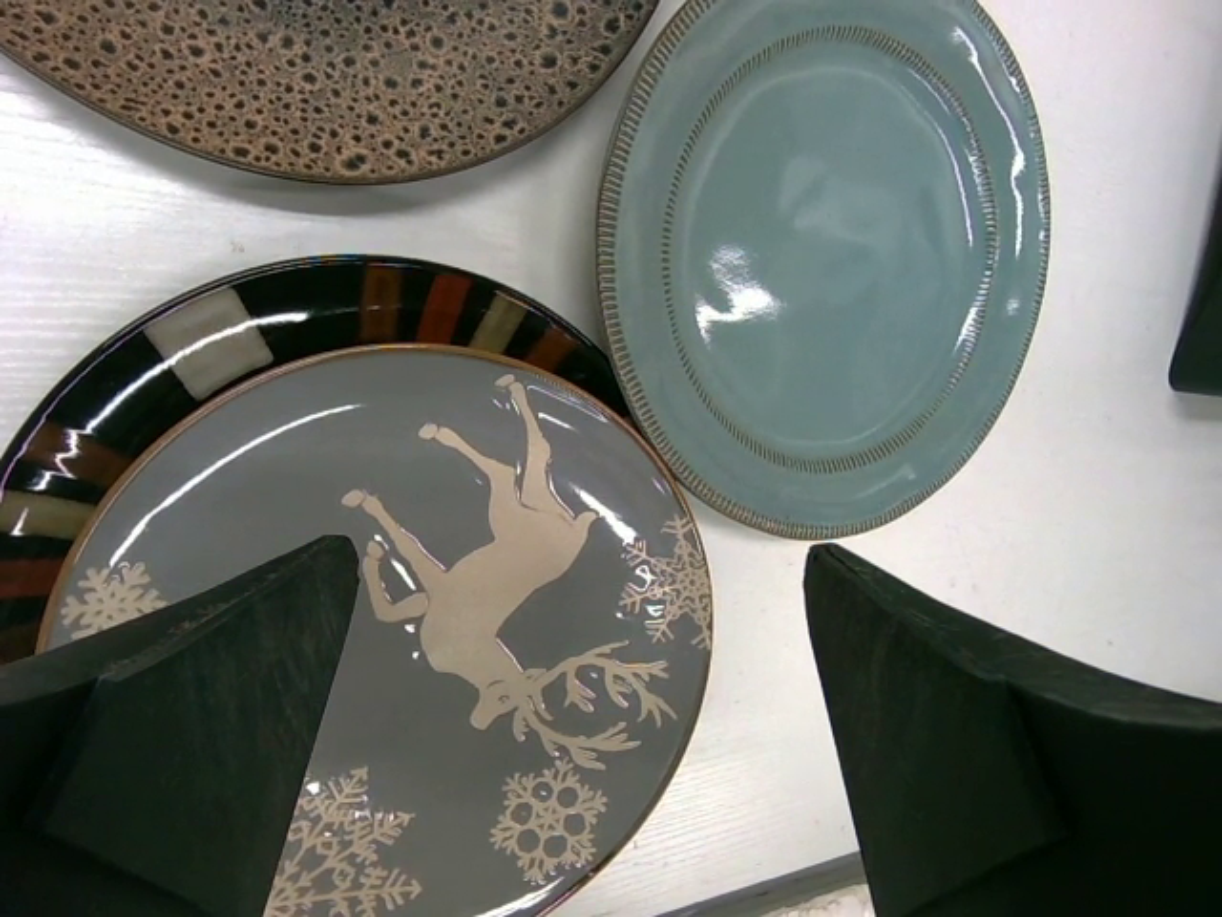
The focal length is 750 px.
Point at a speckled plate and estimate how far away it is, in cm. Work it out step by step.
Pixel: (316, 90)
Edges: (67, 91), (592, 91)
Size in pixels = 592 - 67 = 525 px
Real size ≈ 14.6 cm
Distance from the camera = focal length × real size / size in pixels = 750 × 14.6 / 525 = 20.9 cm
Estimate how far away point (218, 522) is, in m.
0.221
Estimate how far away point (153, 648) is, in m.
0.089
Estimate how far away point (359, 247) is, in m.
0.243
